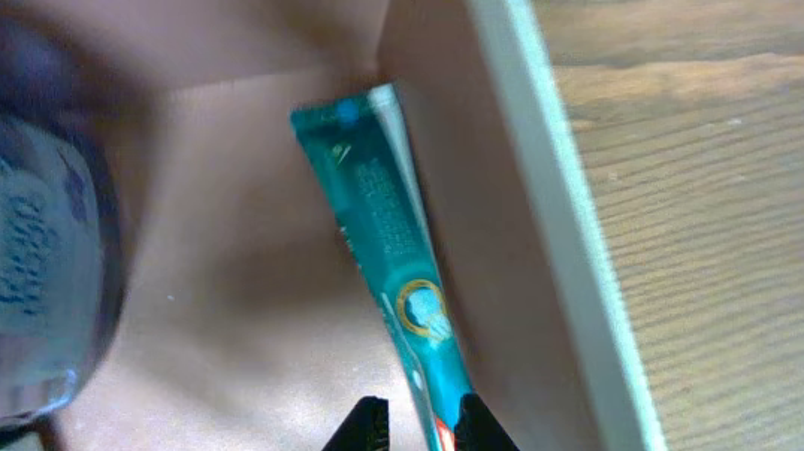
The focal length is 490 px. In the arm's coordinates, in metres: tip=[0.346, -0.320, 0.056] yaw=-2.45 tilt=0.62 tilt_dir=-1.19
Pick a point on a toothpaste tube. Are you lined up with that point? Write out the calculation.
Toothpaste tube: pixel (351, 130)
Spot straight below the gripper: (364, 379)
Error right in the image ≈ -0.007 m
Error up in the image ≈ 0.077 m
Image right, in the arm's axes = (cos(yaw), sin(yaw)) = (cos(-2.45), sin(-2.45)) = (-0.770, -0.638)
Image up, in the arm's axes = (-sin(yaw), cos(yaw)) = (0.638, -0.770)
Move = error right · image right + error up · image up = -0.007 · (-0.770, -0.638) + 0.077 · (0.638, -0.770) = (0.055, -0.055) m
Target = tip + move = (0.346, -0.320) + (0.055, -0.055) = (0.401, -0.375) m
Distance to move = √(0.055² + (-0.055)²) = 0.078 m
Lined up (within 0.02 m)? 0.078 ≥ 0.02, so no
